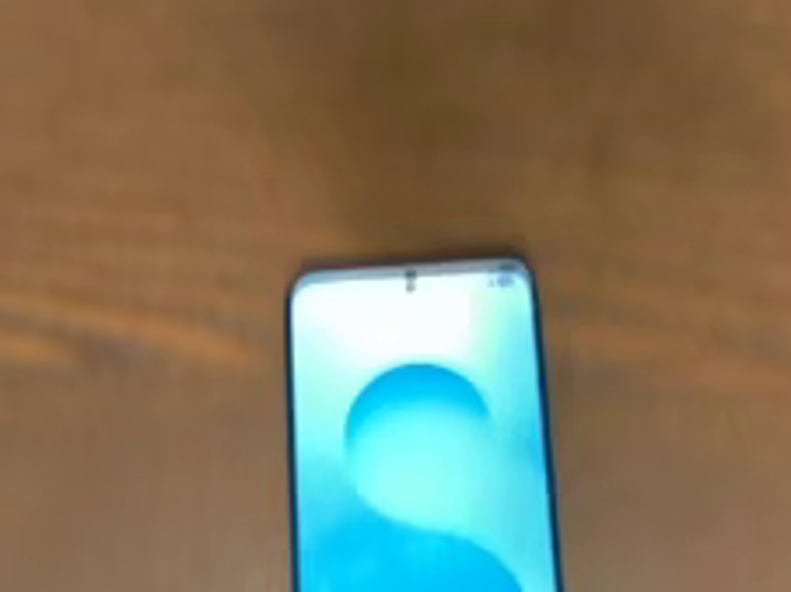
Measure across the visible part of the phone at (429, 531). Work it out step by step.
True size: about 7.4 cm
Endpoints: (295, 535), (554, 528)
Size in pixels = sqrt((554 - 295)^2 + (535 - 528)^2) = 259 px
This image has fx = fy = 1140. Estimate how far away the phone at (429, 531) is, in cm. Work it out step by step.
Depth = focal length * true size / size in pixels = 1140 * 7.4 / 259 = 32.6 cm
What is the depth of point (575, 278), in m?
0.35
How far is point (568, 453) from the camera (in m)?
0.34
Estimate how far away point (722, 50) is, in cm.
37.6
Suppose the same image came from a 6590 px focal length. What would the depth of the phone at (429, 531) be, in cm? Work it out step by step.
Depth = focal length * true size / size in pixels = 6590 * 7.4 / 259 = 188.3 cm
